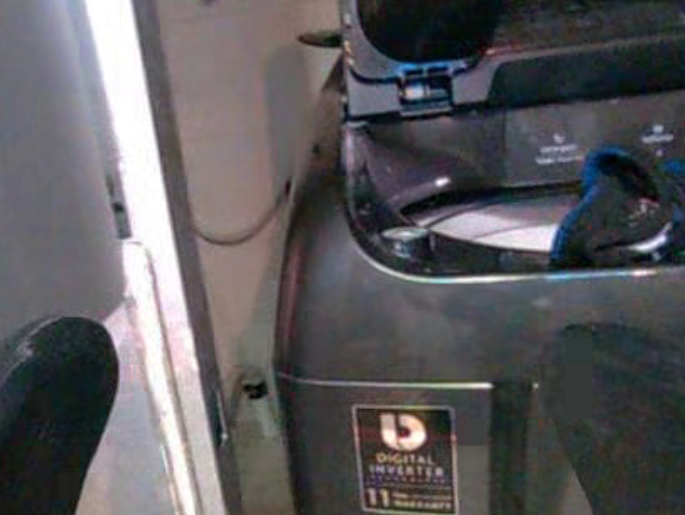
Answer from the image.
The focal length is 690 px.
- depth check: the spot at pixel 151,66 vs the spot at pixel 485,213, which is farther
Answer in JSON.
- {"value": "spot at pixel 485,213"}
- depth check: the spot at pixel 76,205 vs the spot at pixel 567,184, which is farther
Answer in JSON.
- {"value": "spot at pixel 567,184"}
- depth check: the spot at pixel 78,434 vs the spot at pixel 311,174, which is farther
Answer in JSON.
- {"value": "spot at pixel 311,174"}
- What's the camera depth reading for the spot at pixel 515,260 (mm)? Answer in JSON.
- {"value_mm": 328}
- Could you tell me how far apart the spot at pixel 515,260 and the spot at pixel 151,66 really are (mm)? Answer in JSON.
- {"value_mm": 187}
